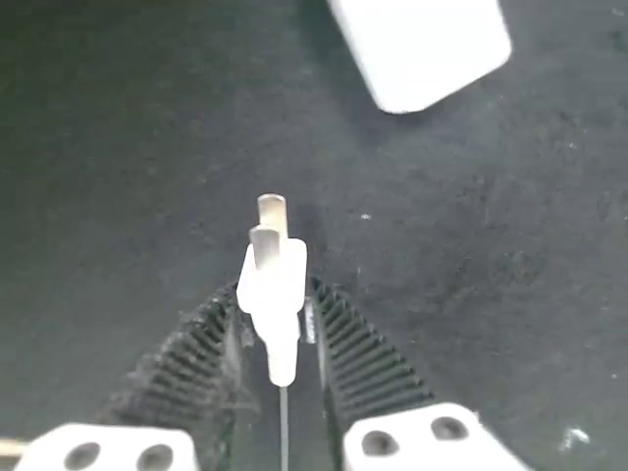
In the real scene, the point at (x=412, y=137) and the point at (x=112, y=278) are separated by 0.096m, point to point.
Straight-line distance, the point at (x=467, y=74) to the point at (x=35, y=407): 0.153m.
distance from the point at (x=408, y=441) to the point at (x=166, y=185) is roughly 0.088m
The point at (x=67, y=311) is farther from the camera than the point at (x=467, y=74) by 0.020m.
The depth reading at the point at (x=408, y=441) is 0.073m.
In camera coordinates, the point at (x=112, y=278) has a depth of 0.128m.
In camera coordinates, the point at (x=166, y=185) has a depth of 0.124m.
